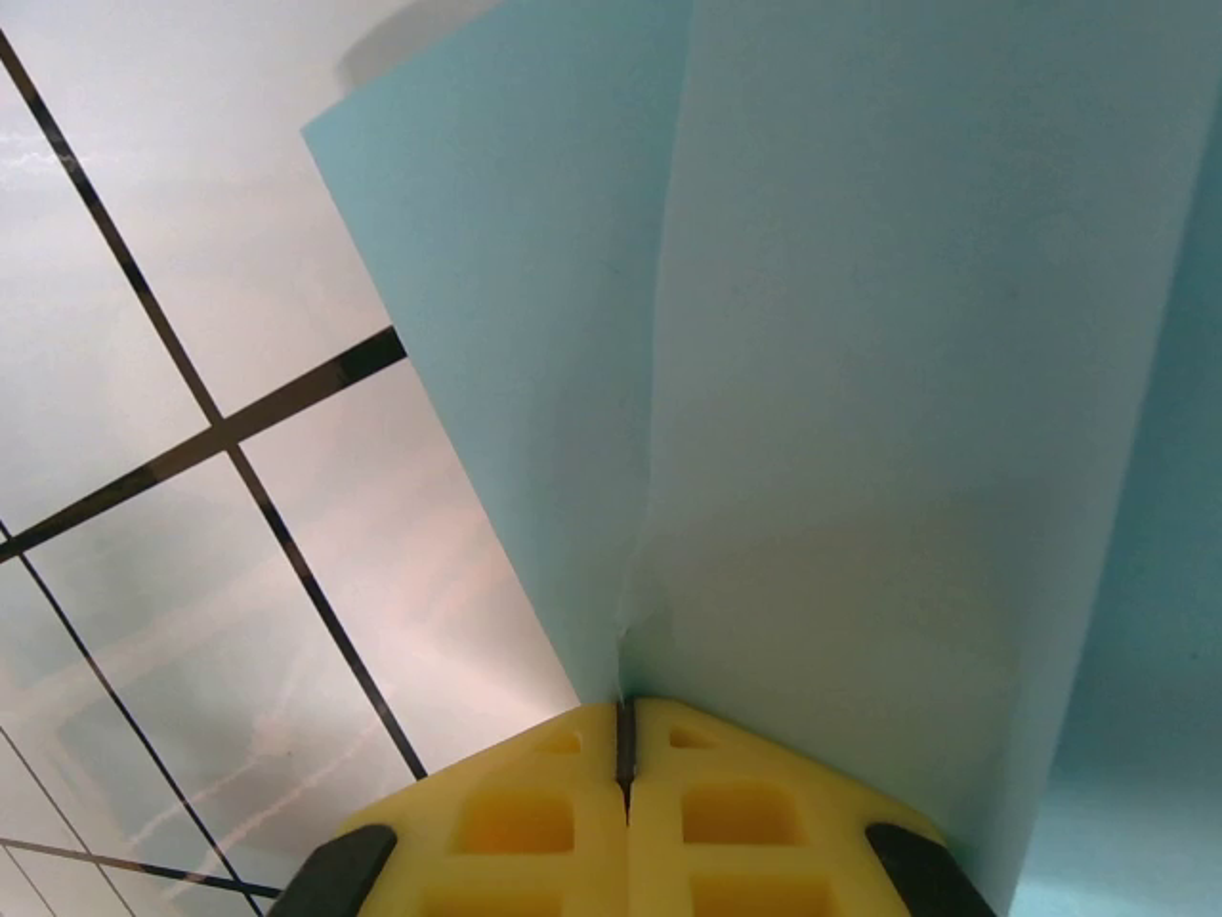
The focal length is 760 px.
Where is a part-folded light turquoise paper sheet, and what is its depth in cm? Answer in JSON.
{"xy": [774, 297], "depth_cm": 6.2}
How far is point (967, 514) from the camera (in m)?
0.06
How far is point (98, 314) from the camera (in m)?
0.12
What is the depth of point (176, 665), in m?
0.15
